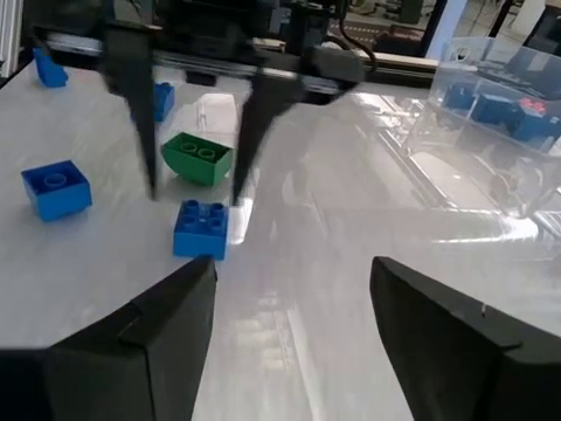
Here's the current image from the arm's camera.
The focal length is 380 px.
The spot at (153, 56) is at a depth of 19.5 cm.
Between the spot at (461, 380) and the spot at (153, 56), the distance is 19.5 cm.
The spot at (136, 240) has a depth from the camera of 23.5 cm.
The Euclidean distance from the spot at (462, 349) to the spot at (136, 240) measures 20.7 cm.
